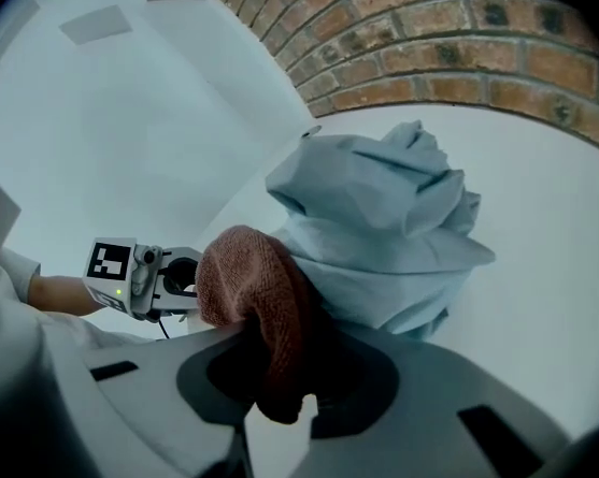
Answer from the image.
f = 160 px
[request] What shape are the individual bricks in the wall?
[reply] Roughly rectangular
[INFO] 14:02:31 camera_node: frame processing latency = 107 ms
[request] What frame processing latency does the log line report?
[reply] The log line reports a frame processing latency of 107 ms.
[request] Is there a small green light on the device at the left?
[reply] Yes, a small green light is lit on it.
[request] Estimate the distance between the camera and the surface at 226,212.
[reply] 44.3 cm
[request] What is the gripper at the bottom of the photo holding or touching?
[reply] It is holding a reddish-brown cloth.
